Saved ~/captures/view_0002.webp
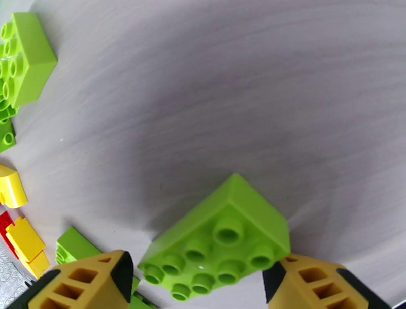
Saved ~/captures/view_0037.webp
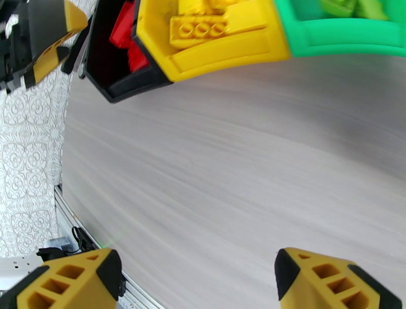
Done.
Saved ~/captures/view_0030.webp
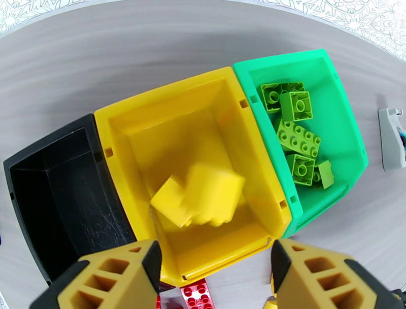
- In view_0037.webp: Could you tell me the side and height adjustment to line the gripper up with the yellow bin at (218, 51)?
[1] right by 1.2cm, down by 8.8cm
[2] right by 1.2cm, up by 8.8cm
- [2]
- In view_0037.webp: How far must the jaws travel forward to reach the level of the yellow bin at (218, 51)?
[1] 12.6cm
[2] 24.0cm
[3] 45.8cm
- [1]
